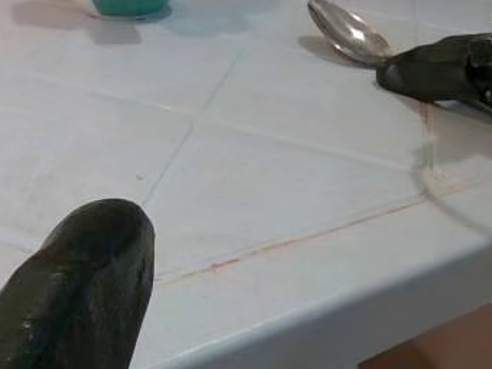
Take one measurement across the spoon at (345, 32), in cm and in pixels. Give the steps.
Real span ≈ 2.6 cm
Edges: (333, 48), (359, 17)
Span in pixels = √((359 - 333)² + (48 - 17)²) = 40 px
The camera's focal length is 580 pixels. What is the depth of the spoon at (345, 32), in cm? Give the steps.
Distance from the camera = focal length · real span / span in pixels = 580 · 2.6 / 40 = 37.7 cm
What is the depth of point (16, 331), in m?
0.062
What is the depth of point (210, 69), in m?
0.330
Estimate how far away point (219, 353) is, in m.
0.175
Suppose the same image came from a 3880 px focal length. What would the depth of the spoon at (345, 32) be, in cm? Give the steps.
Distance from the camera = focal length · real span / span in pixels = 3880 · 2.6 / 40 = 252.2 cm
